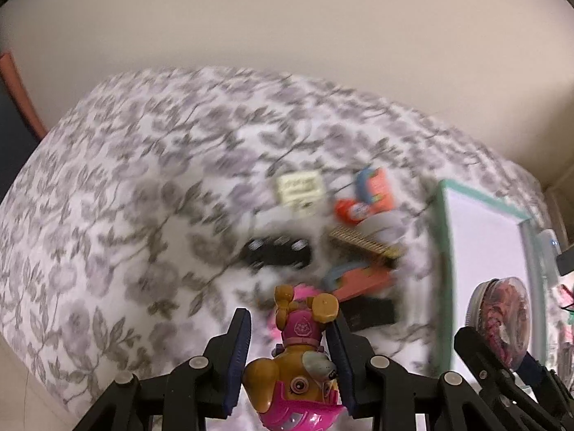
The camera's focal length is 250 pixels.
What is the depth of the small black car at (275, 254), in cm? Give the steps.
Real span ≈ 3.1 cm
Edges: (275, 236), (276, 265)
Span in the image = sqrt((276 - 275)^2 + (265 - 236)^2) = 29 px
Depth = focal length * real span / span in the image = 250 * 3.1 / 29 = 26.7 cm
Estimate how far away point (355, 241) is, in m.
0.26
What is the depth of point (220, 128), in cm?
35.5
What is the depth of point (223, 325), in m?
0.24
